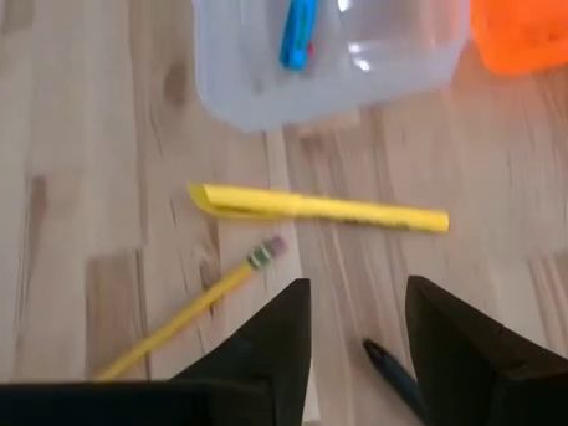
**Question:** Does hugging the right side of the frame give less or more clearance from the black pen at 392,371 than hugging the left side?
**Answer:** less

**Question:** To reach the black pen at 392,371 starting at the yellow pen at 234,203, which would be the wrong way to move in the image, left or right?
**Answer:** left

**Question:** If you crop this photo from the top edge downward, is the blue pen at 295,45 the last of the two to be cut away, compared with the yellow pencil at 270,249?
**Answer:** no

